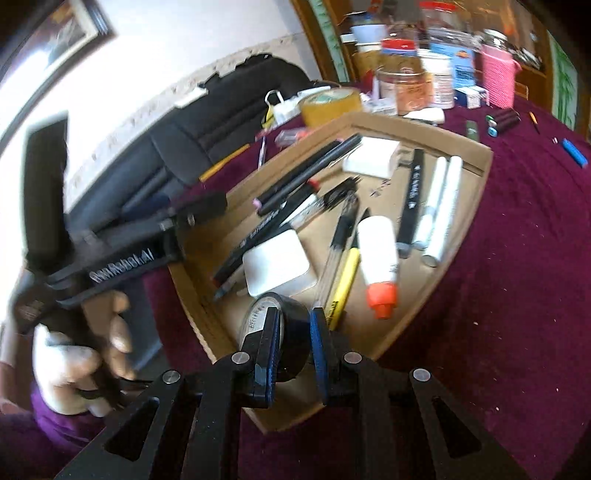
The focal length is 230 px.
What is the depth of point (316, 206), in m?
0.22
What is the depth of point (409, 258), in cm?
16.1
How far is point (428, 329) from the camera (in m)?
0.13
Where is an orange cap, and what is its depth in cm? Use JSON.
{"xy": [382, 297], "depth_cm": 13.6}
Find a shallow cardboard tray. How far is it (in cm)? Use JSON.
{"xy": [477, 184], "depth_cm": 17.1}
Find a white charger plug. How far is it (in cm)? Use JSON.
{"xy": [276, 262], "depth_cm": 17.4}
